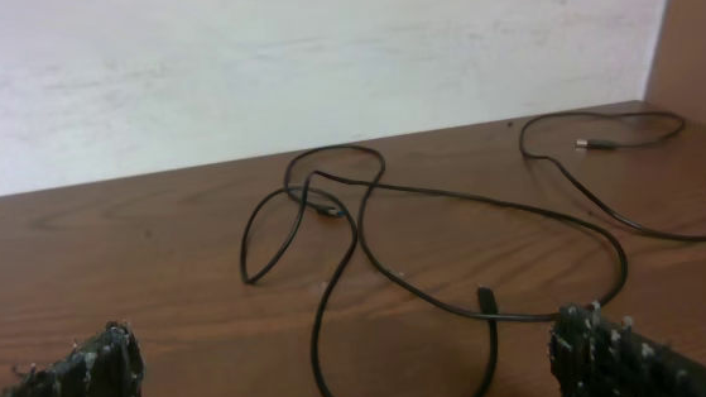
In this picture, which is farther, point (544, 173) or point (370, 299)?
point (544, 173)

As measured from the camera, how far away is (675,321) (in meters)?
0.30

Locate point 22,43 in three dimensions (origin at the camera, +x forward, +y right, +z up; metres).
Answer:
(0.498, -0.419, 0.196)

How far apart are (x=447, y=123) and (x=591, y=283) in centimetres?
35.4

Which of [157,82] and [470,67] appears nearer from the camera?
[157,82]

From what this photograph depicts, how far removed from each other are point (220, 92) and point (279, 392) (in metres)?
0.42

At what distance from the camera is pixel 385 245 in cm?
40.1

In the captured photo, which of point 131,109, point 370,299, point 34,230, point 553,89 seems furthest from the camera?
point 553,89

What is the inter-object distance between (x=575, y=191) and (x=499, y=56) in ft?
0.80

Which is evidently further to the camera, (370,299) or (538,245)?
(538,245)

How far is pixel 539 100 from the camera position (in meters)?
0.64

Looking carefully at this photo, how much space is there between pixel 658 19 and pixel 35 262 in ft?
2.85

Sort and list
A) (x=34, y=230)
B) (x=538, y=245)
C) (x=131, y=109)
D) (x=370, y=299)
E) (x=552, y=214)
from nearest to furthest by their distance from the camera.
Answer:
1. (x=370, y=299)
2. (x=538, y=245)
3. (x=552, y=214)
4. (x=34, y=230)
5. (x=131, y=109)

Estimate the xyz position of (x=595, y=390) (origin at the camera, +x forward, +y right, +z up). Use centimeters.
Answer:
(7.3, 4.3, -3.4)

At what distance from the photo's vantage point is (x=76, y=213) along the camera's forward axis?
1.702 feet

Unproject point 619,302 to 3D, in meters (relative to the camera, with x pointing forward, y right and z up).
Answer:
(0.317, 0.202, -0.079)

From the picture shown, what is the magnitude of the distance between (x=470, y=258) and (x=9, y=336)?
0.41 meters

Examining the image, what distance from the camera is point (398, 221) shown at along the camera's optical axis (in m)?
0.44

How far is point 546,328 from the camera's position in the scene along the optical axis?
0.30 meters

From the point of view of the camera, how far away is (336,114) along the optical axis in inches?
23.71

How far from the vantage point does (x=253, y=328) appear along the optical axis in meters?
0.32

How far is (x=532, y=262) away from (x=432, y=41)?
347mm

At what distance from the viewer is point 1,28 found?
1.597 ft
